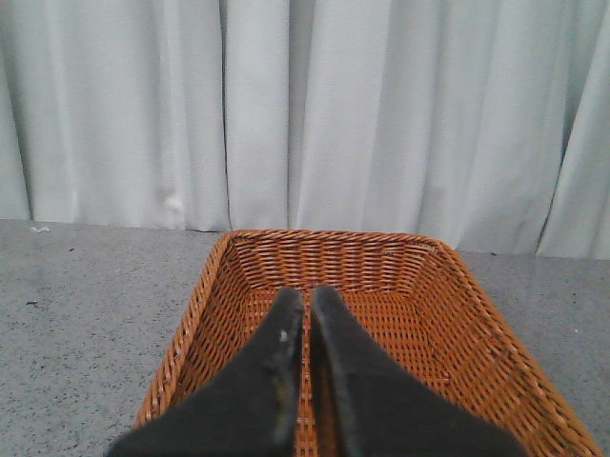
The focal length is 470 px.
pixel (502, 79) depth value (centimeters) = 56.5
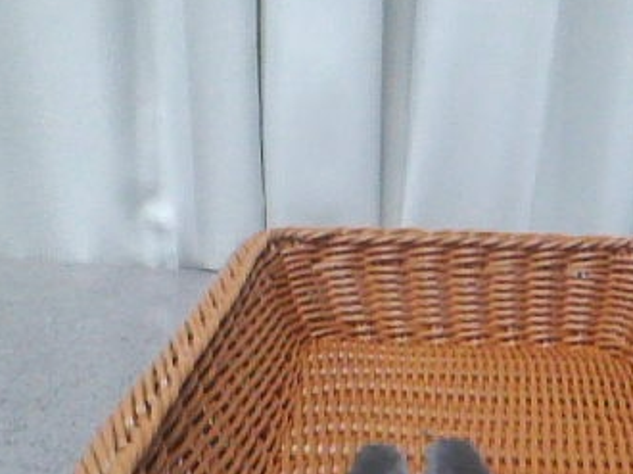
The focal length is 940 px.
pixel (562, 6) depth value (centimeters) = 61.4
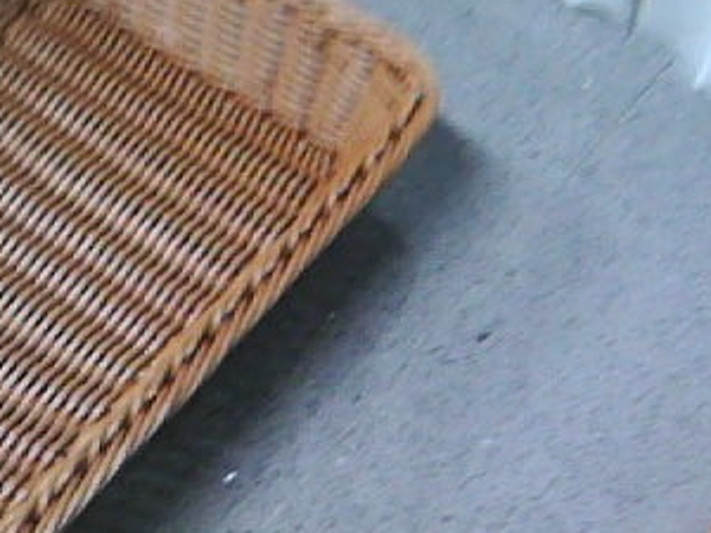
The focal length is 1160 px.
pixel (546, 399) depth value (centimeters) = 48.9
